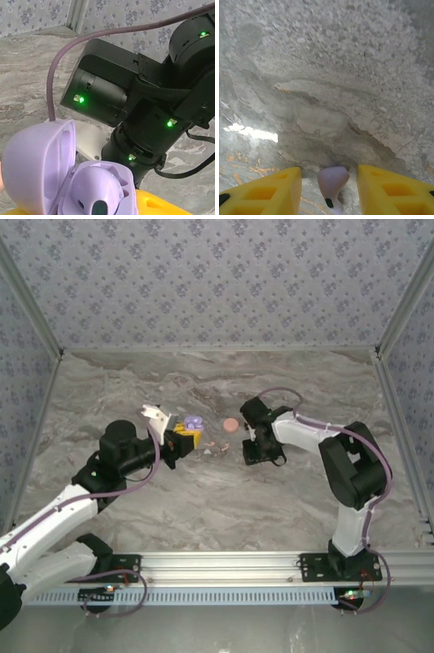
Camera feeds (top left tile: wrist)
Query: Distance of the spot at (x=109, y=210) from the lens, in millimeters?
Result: 61 mm
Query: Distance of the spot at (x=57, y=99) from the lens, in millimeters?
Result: 537 mm
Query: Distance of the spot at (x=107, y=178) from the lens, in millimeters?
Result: 65 mm
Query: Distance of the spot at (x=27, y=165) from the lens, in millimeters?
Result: 59 mm
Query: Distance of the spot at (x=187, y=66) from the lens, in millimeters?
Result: 210 mm
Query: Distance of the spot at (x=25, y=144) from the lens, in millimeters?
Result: 64 mm
